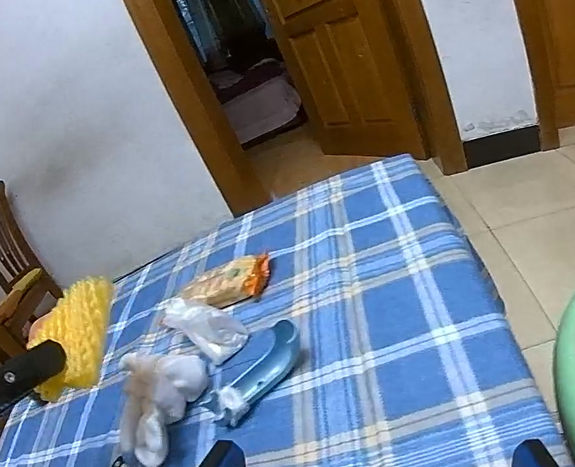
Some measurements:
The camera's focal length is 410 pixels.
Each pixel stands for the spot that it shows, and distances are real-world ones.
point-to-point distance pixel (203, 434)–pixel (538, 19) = 1.72m.
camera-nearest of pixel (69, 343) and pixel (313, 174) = Pixel (69, 343).
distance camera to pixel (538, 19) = 1.22m.
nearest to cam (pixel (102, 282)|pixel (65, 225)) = Pixel (102, 282).
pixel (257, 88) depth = 3.33m.
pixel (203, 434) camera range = 0.22m.
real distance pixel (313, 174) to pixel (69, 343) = 2.11m.
